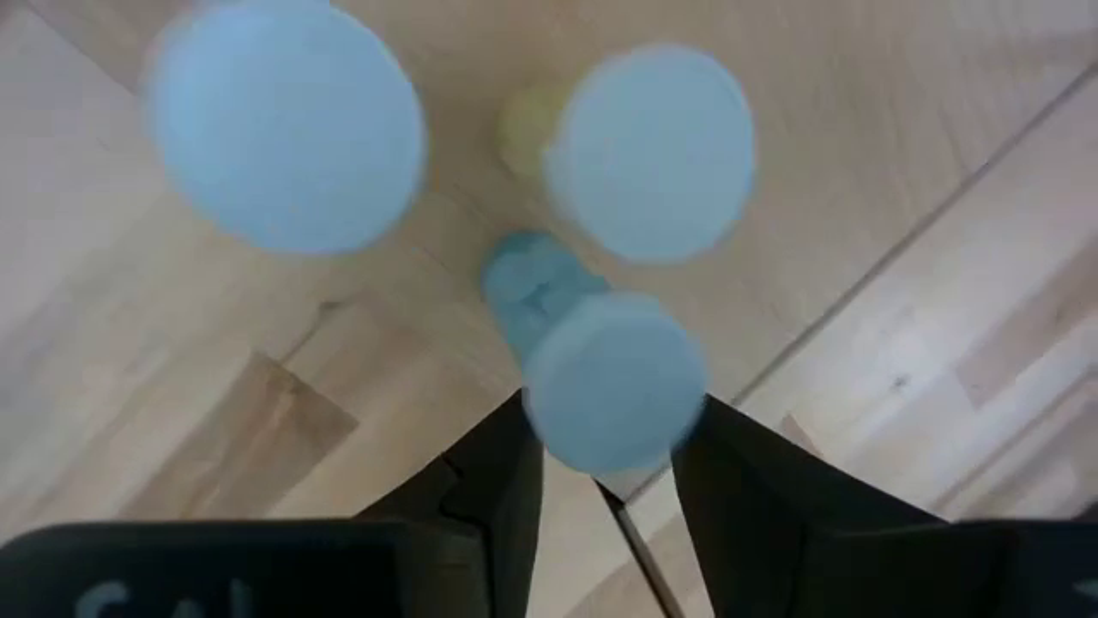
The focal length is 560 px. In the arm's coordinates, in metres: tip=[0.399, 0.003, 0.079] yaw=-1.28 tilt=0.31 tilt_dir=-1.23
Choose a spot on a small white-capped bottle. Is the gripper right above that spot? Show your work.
Small white-capped bottle: at (613, 378)
Where the gripper would land: (510, 295)
Offset right in the picture ≈ -0.009 m, after correcting for the viewing angle (in raw pixels, the point is right of the landing spot)
Offset up in the picture ≈ 0.018 m, after correcting for the viewing angle (in raw pixels, the point is below the landing spot)
Picture right, in the arm's axes = (cos(yaw), sin(yaw)) = (cos(-1.28), sin(-1.28)) = (0.287, -0.958)
Picture up, in the arm's axes = (-sin(yaw), cos(yaw)) = (0.958, 0.287)
Move = offset right × picture right + offset up × picture up = -0.009 × (0.287, -0.958) + 0.018 × (0.958, 0.287) = (0.015, 0.014) m
New position = tip + move = (0.399, 0.003) + (0.015, 0.014) = (0.414, 0.017) m
Distance to move = √(0.015² + 0.014²) = 0.021 m
Lined up (within 0.02 m)? 0.021 ≥ 0.02, so no
